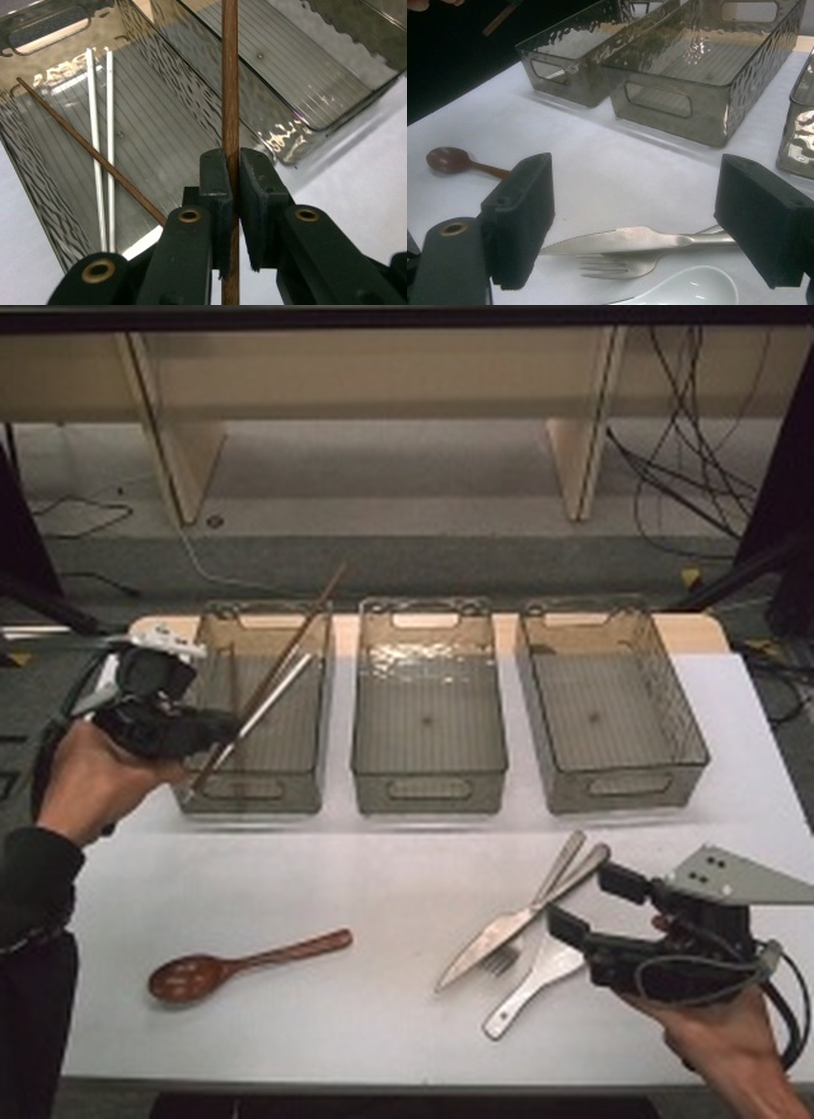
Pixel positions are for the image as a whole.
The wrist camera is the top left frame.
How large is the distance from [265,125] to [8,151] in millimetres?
208

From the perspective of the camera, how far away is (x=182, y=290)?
0.048 metres

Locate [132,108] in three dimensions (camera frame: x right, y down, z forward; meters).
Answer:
(-0.076, -0.047, 0.299)

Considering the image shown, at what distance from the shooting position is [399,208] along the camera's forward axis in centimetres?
25.8

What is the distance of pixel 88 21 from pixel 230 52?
278 millimetres

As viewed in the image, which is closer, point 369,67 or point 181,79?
point 181,79

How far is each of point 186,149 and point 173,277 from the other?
231 mm

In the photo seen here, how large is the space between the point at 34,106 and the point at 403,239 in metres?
0.392

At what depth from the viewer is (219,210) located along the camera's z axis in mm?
72

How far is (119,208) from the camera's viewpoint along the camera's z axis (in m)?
0.253

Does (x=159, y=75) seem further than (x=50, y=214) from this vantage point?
Yes

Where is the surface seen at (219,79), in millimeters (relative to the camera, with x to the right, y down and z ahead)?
(17, -77, 289)

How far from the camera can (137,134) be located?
0.286 metres

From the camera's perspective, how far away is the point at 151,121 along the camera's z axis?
29.3cm

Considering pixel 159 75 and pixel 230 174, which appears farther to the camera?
pixel 159 75

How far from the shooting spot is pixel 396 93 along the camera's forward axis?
0.316 m

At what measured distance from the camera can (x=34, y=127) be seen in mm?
290
